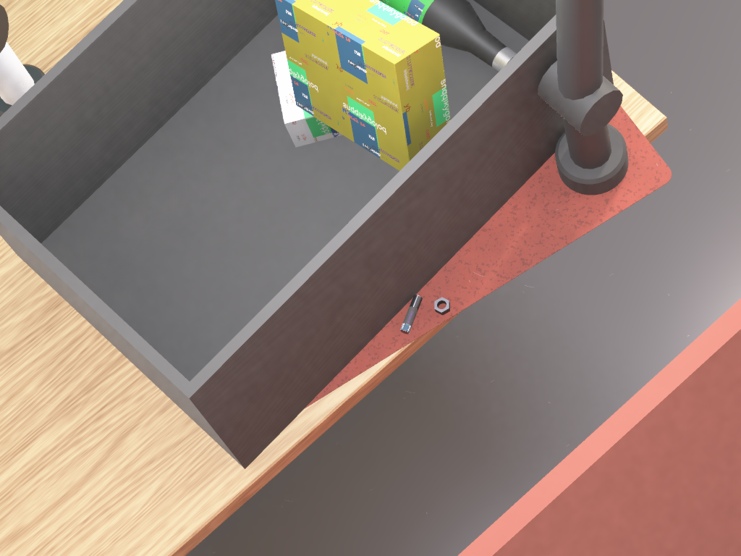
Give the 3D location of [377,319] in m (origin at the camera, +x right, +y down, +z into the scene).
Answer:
(0.008, 0.046, 2.057)

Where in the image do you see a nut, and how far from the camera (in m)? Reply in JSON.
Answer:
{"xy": [441, 302], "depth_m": 2.077}

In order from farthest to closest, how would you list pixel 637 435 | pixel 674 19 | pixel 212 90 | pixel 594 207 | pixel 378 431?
pixel 674 19, pixel 378 431, pixel 212 90, pixel 594 207, pixel 637 435

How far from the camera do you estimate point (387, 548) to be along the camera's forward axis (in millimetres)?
2933

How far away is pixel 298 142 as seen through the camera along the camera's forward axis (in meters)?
2.19

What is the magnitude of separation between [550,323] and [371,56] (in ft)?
3.87

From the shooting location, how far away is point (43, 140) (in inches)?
82.26

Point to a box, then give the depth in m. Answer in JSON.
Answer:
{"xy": [366, 73], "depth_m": 1.960}

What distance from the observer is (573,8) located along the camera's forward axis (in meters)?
1.80

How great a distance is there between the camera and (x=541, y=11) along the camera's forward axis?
2.09m

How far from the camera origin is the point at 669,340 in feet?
9.79

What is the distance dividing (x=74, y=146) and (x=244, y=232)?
0.706 feet

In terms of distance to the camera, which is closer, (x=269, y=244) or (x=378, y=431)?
(x=269, y=244)

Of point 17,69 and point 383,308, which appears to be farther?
point 17,69

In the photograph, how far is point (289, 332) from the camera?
1.92 metres

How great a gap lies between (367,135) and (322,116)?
8.3cm

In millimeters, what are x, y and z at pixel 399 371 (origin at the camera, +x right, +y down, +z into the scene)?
(48, 151, 3052)

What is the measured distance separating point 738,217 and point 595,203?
39.93 inches

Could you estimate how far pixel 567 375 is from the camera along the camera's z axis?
9.819ft
